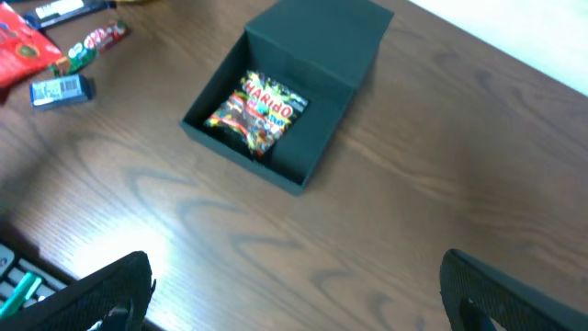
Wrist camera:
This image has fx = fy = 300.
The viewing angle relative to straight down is 15°.
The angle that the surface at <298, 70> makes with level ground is 84°.
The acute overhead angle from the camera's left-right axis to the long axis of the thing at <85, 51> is 48°.
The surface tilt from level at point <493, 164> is 0°.
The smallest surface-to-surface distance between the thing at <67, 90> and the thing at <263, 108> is 19.2 cm.
